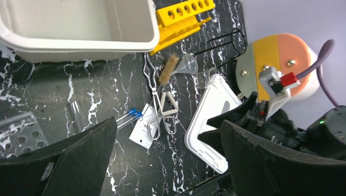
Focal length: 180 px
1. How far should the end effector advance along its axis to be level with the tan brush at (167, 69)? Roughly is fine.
11 in
